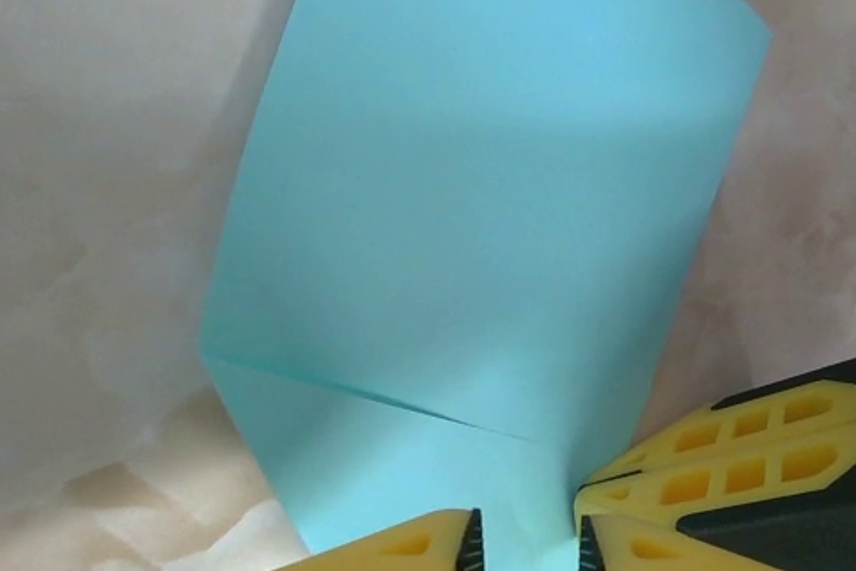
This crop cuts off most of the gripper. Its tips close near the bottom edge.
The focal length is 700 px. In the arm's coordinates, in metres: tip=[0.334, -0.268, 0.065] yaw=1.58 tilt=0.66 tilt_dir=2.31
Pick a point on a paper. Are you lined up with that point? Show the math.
Paper: pixel (509, 91)
Spot straight below the gripper: (405, 458)
Gap right in the image ≈ 0.022 m
Gap up in the image ≈ 0.074 m
Image right, in the arm's axes = (cos(yaw), sin(yaw)) = (cos(1.58), sin(1.58)) = (-0.009, 1.000)
Image up, in the arm's axes = (-sin(yaw), cos(yaw)) = (-1.000, -0.009)
Move = gap right · image right + gap up · image up = 0.022 · (-0.009, 1.000) + 0.074 · (-1.000, -0.009) = (-0.074, 0.021) m
Target = tip + move = (0.334, -0.268) + (-0.074, 0.021) = (0.260, -0.247) m
Length of the move = √((-0.074)² + 0.021²) = 0.077 m
Lined up (within 0.02 m)? 0.077 ≥ 0.02, so no
